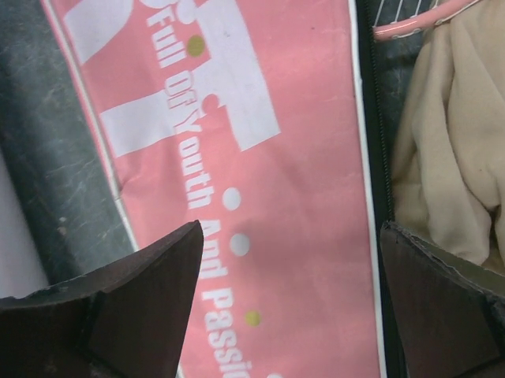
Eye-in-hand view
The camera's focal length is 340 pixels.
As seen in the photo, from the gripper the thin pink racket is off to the right.
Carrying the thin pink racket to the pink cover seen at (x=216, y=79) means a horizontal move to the left in the frame.
